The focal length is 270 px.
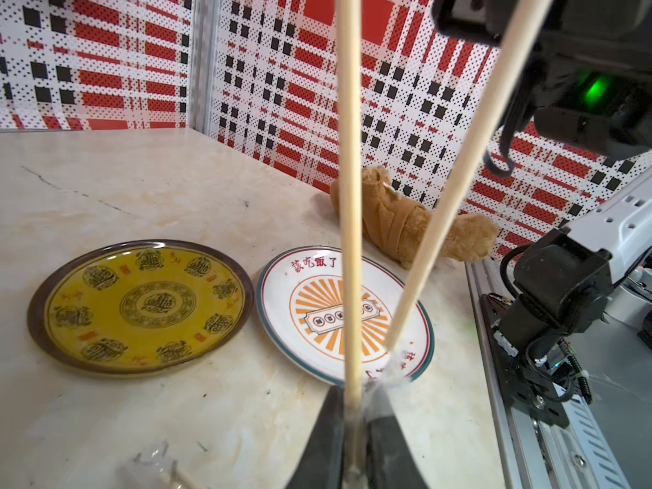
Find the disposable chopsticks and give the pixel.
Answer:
(349, 170)

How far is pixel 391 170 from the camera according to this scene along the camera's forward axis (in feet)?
2.071

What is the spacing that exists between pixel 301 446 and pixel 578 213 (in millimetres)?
714

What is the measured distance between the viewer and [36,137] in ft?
1.448

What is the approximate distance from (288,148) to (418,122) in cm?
32.0

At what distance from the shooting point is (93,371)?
19.0 cm

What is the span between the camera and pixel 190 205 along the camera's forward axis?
0.410 metres

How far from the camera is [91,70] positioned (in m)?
0.529

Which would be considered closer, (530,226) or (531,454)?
(531,454)

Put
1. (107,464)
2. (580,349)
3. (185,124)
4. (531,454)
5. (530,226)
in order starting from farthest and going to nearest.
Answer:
(185,124)
(530,226)
(580,349)
(531,454)
(107,464)

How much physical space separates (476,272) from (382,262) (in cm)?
22.0

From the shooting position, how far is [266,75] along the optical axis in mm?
657

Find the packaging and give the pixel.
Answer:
(381, 382)

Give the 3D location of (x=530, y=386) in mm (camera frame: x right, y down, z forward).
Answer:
(231, 151, 290)

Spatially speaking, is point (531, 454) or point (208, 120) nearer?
point (531, 454)

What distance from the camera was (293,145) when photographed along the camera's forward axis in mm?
695

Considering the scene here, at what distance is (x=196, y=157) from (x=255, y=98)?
23.1cm

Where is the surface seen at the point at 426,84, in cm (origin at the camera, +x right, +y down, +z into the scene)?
(20.8, -30.9, 54.4)

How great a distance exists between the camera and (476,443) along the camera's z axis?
0.763 ft
